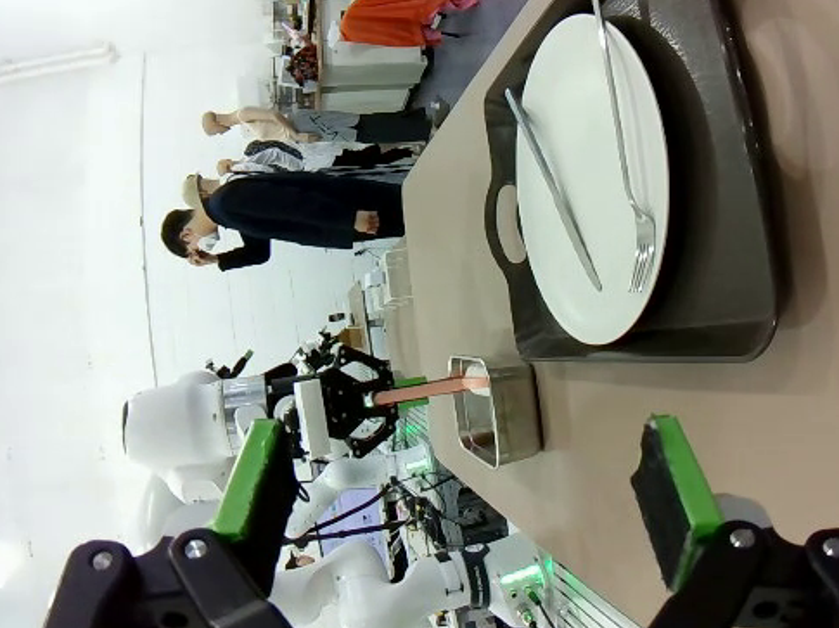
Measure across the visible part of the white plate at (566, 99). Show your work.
True size: about 25.5 cm
Edges: (582, 14), (603, 342)
Size in pixels = sqrt((603 - 582)^2 + (342 - 14)^2) = 329 px
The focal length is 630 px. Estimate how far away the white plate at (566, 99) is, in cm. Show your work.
Distance from the camera = focal length * true size / size in pixels = 630 * 25.5 / 329 = 48.8 cm
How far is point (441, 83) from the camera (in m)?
4.095
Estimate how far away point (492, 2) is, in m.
3.064
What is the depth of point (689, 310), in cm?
40.0
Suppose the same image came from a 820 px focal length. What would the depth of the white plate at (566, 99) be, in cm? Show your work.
Distance from the camera = focal length * true size / size in pixels = 820 * 25.5 / 329 = 63.6 cm
